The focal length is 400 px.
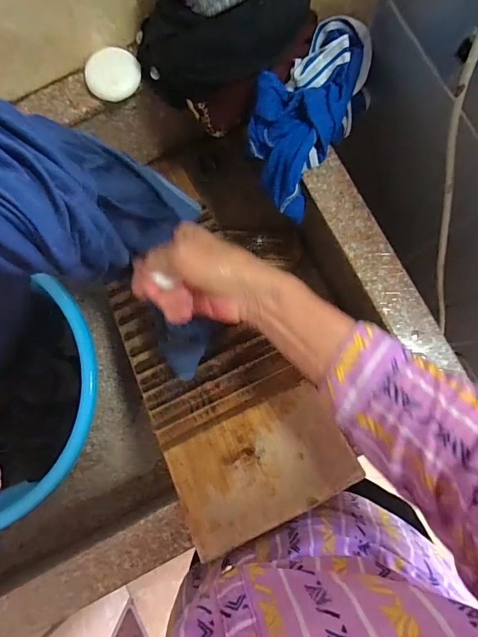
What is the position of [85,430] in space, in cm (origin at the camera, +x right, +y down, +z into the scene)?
(-18.3, 13.3, 47.4)

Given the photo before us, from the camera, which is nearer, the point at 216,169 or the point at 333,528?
the point at 333,528

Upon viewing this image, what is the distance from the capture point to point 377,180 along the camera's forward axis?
0.519 metres

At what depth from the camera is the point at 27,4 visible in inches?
14.61

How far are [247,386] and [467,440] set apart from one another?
0.749ft

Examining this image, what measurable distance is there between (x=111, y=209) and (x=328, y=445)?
11.46 inches

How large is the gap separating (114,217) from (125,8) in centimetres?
31.7

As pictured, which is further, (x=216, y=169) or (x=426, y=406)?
(x=216, y=169)

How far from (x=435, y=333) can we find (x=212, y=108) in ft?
1.159

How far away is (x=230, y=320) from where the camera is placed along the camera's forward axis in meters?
0.322

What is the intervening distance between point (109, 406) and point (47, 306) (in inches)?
7.21

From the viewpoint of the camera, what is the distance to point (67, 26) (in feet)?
1.333

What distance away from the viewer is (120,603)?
1037 millimetres

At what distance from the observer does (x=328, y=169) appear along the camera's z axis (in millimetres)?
443

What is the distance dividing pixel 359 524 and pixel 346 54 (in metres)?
0.457

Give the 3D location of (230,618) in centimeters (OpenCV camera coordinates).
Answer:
(-0.5, 19.2, 25.5)

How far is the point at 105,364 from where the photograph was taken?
597 millimetres

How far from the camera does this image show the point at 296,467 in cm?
38.5

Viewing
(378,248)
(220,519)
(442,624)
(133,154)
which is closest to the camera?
(442,624)

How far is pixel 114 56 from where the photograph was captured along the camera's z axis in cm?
43.6

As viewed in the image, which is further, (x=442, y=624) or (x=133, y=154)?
(x=133, y=154)

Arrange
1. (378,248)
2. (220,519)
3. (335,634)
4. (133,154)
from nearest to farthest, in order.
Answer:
1. (335,634)
2. (220,519)
3. (378,248)
4. (133,154)

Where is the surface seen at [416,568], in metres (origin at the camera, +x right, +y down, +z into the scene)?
(0.157, 0.222, 0.353)
